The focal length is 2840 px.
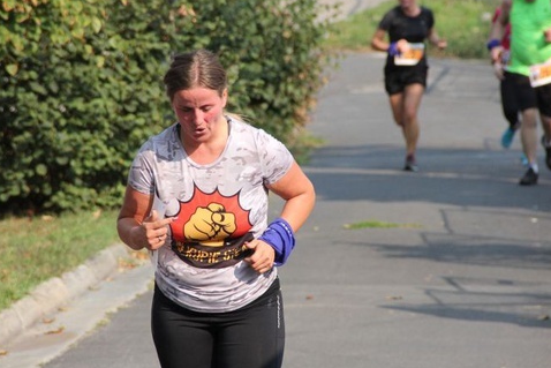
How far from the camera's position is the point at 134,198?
1026 centimetres

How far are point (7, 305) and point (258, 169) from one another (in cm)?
749

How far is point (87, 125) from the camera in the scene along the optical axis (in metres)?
23.5

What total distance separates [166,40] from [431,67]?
18798 millimetres

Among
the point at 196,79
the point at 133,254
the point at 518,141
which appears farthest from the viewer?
the point at 518,141

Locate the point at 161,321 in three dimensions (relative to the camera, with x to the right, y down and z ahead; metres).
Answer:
(-0.41, 0.49, 10.23)

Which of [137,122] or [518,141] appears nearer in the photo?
[137,122]

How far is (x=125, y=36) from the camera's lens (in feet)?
80.8

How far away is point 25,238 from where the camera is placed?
21.9 meters

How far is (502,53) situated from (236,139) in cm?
1679

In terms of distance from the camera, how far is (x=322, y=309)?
18.0m

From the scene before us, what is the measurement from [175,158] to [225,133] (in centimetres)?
22

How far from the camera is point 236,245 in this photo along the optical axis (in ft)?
33.2

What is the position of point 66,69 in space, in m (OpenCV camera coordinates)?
(-1.70, -0.93, 23.04)

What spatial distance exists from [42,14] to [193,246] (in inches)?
401

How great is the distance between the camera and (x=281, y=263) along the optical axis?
1028cm

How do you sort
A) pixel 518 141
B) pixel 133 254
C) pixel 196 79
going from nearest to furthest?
pixel 196 79 < pixel 133 254 < pixel 518 141

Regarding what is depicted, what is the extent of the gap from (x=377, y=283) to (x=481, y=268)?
0.98 metres

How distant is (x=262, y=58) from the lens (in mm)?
28292

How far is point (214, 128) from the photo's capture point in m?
10.1

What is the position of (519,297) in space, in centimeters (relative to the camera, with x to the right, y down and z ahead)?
(157, 73, 1835)

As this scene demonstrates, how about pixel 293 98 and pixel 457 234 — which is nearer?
pixel 457 234

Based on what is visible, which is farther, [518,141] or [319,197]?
[518,141]
